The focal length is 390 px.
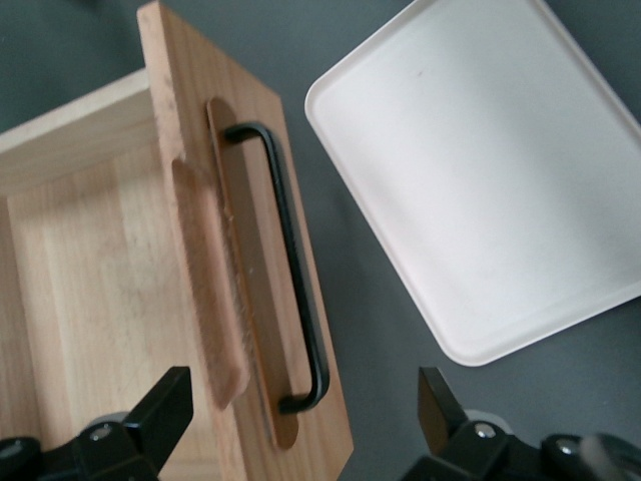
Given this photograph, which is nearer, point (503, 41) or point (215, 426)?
point (215, 426)

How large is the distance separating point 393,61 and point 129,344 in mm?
406

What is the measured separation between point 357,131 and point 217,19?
27.2 centimetres

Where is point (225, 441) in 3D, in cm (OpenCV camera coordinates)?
(-4.8, 9.7, 18.5)

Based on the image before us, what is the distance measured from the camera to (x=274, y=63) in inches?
20.03

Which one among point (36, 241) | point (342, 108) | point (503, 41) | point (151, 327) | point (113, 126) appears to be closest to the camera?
point (113, 126)

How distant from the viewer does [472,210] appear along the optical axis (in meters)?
0.421

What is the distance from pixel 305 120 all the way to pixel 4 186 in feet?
1.058

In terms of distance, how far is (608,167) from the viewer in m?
0.373

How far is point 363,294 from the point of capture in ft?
1.548

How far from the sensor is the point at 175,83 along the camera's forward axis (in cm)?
19.9

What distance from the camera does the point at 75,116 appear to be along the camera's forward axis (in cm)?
25.9

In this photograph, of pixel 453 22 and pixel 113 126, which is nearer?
pixel 113 126

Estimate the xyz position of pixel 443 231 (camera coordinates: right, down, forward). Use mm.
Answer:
(132, -10, 433)

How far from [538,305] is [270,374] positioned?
0.311 metres

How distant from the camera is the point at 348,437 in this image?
1.005 feet

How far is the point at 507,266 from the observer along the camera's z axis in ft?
1.342

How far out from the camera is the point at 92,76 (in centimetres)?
63.6

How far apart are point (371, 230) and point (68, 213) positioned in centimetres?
31.3

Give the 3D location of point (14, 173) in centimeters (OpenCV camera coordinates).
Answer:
(-26.6, -5.7, 32.7)

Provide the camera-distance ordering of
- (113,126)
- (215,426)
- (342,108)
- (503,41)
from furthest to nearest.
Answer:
(342,108)
(503,41)
(113,126)
(215,426)

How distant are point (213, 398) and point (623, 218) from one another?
1.312ft

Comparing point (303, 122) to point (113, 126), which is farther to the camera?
point (303, 122)
